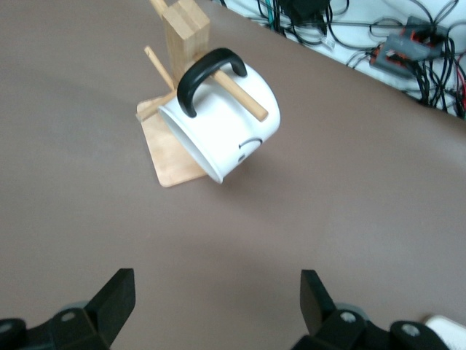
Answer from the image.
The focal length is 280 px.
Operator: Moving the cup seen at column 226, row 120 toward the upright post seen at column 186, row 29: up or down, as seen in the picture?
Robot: up
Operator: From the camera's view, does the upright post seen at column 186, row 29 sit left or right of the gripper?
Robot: left
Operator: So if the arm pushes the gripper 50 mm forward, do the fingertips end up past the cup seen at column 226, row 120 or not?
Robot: nope
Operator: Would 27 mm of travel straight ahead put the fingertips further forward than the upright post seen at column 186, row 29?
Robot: nope
